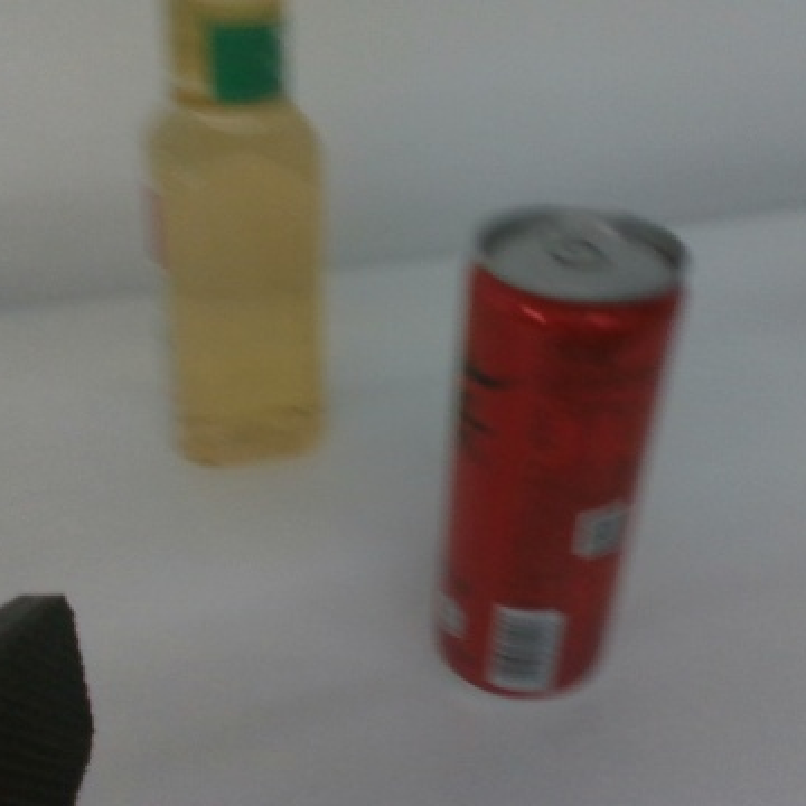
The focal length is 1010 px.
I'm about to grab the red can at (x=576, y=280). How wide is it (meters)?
approximately 0.049 meters
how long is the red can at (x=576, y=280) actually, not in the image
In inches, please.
approximately 5.9 inches
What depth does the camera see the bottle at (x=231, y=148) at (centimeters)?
approximately 34.2 centimeters
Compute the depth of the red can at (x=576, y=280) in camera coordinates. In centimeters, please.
approximately 24.7 centimeters
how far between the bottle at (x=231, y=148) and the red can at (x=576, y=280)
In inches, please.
approximately 6.0 inches
